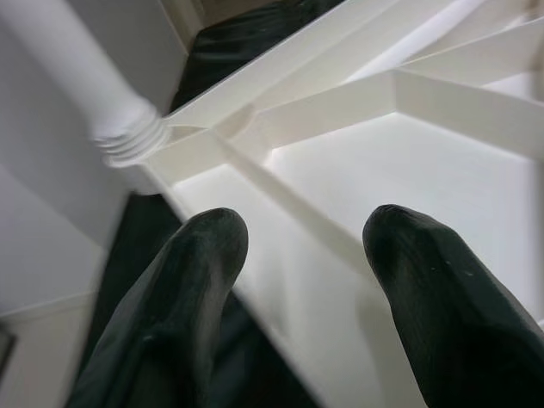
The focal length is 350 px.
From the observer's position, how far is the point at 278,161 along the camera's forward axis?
24.0cm

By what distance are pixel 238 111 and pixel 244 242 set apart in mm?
170

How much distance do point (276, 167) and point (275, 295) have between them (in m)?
0.106

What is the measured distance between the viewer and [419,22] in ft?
0.868

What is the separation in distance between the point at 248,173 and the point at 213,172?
32 millimetres

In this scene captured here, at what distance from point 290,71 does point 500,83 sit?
138mm

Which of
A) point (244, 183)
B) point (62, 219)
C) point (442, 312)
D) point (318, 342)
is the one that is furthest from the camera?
point (62, 219)

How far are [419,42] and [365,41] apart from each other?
0.040m

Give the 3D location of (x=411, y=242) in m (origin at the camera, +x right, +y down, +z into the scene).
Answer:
(0.030, 0.008, 0.074)

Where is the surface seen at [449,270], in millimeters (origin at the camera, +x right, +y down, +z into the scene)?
(33, 12, 64)

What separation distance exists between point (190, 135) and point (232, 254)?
6.63 inches

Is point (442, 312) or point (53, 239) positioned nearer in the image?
point (442, 312)

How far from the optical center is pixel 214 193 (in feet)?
0.740

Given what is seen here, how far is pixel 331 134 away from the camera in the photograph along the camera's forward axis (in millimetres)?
238

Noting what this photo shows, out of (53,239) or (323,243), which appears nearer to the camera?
(323,243)

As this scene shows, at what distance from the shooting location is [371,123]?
0.755 ft

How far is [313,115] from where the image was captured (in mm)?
238

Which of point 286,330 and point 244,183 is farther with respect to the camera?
point 244,183

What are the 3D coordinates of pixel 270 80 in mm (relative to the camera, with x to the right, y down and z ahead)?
(-1, -93, 261)

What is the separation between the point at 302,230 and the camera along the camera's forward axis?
0.180 m

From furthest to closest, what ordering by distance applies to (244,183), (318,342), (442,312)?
(244,183) → (318,342) → (442,312)

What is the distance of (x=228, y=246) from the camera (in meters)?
0.087

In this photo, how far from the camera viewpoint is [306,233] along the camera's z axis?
0.179m
